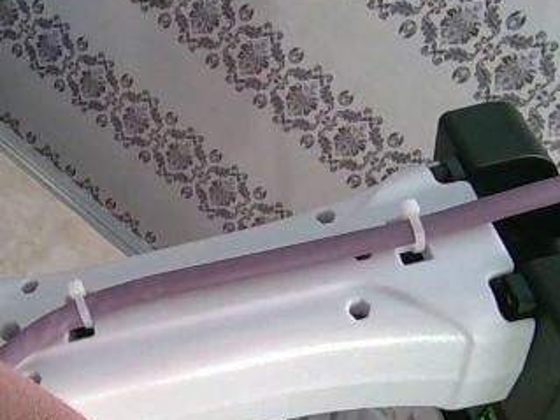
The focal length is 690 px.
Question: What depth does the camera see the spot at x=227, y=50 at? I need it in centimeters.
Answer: Roughly 67 centimeters.

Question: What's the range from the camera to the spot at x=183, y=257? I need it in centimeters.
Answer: Close to 21 centimeters.

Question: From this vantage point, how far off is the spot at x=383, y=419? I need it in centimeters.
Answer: It's roughly 77 centimeters from the lens.

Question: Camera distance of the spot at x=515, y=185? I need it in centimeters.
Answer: It's 22 centimeters away.

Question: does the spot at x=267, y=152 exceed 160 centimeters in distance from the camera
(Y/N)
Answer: N

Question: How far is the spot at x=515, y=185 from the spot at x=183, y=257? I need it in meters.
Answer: Just about 0.10 meters.

